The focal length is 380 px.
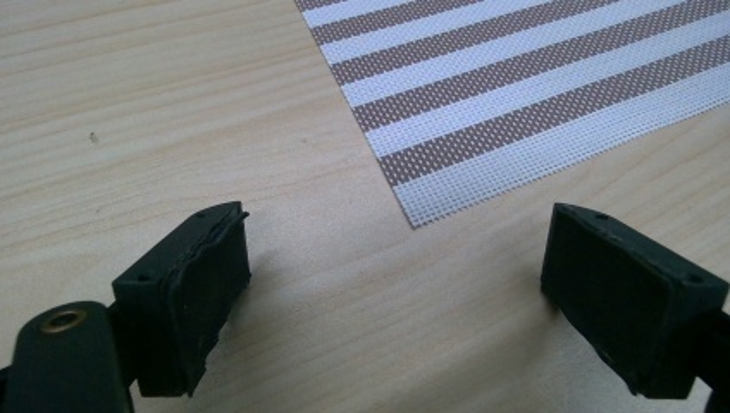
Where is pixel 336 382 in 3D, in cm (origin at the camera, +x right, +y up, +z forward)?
(-0.7, -4.3, 9.1)

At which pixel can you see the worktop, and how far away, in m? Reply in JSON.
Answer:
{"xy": [129, 110], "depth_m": 0.130}

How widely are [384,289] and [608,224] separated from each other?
0.178 ft

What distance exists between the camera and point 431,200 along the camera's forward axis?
11.3 centimetres

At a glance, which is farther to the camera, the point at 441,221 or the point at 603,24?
the point at 603,24

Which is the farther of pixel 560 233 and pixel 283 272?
pixel 283 272

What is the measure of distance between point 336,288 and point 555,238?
0.055 metres

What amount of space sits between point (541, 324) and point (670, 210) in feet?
0.188

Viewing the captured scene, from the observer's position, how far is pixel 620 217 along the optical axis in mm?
111

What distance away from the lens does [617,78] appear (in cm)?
13.7

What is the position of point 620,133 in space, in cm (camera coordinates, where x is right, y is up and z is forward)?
(8.6, 2.5, 12.5)

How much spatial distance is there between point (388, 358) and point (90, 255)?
0.088 metres

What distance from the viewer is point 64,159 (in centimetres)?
12.0

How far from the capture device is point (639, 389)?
0.203ft

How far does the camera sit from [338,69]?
0.454 ft

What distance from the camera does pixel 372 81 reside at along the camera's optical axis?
13.6 cm

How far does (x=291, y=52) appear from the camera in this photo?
14.3cm

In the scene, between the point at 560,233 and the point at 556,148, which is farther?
the point at 556,148
